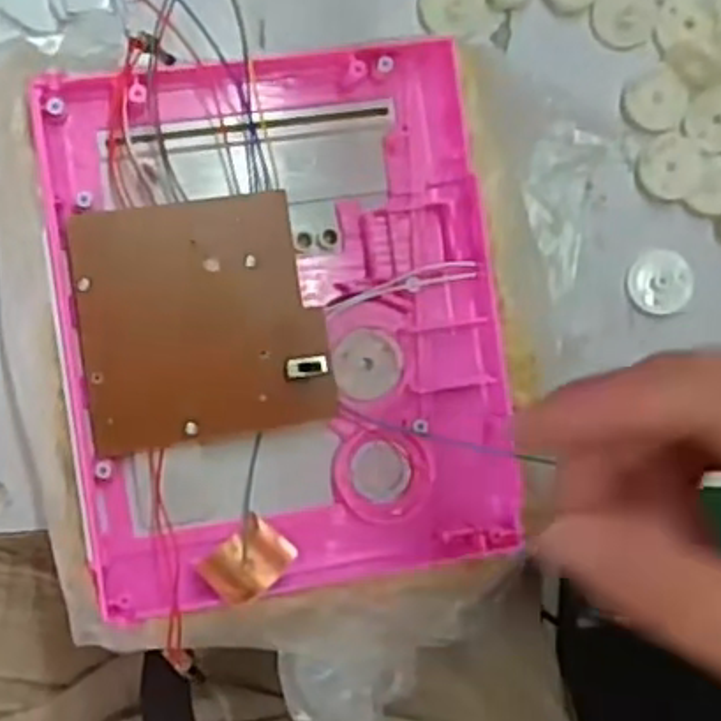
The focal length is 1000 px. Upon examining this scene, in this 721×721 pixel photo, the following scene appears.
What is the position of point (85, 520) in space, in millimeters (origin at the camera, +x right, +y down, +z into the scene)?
(-82, 48, 294)

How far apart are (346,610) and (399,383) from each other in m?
0.073

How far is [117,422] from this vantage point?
29.7 cm

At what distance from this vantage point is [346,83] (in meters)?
0.311

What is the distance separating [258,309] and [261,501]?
62 mm

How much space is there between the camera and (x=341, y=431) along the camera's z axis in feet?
1.052

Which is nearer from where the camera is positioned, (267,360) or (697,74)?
(267,360)

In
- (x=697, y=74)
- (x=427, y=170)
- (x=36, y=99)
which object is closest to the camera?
(x=36, y=99)

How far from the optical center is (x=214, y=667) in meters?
0.416

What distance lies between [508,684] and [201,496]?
7.84 inches

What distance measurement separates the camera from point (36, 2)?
32.1 centimetres

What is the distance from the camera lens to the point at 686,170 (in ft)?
1.223

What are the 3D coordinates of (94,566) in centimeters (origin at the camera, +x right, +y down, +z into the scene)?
(-7.9, 6.1, 29.4)

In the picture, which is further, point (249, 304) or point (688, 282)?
point (688, 282)

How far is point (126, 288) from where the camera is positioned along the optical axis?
297mm

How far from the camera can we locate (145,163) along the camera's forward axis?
0.296 meters

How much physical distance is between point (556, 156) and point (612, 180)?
2.4 centimetres

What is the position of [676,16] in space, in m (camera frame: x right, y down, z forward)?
(0.115, -0.126, 0.369)

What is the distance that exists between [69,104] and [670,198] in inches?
8.50

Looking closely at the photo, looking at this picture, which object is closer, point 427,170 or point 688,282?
point 427,170

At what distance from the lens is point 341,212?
1.052 feet

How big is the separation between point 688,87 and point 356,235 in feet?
0.468

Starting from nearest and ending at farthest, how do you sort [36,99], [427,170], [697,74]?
1. [36,99]
2. [427,170]
3. [697,74]
